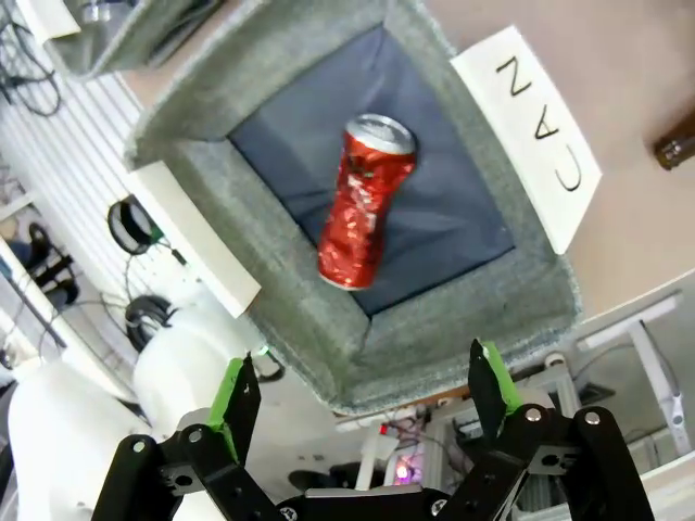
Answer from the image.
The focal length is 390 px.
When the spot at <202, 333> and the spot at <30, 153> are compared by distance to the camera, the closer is the spot at <202, 333>.
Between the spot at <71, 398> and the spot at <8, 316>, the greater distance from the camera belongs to the spot at <8, 316>.
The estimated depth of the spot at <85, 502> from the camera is 237 millimeters.
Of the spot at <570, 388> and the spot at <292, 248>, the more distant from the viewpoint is the spot at <570, 388>.
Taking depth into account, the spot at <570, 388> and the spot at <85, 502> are 1390 millimeters apart.
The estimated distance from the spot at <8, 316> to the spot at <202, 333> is 661 millimeters.
